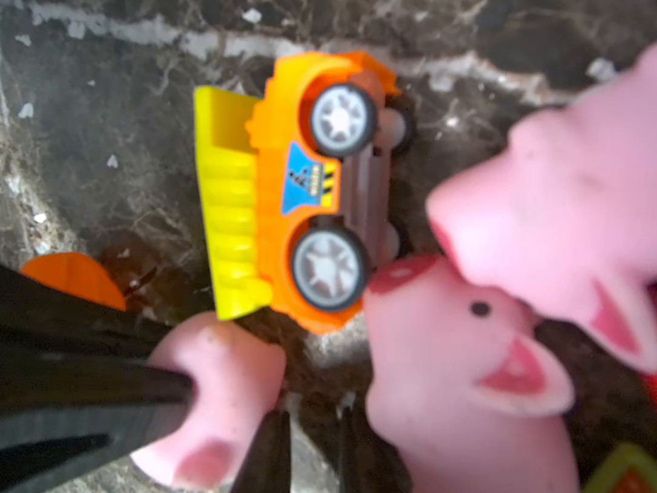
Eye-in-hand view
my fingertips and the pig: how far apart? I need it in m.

About 0.024m.

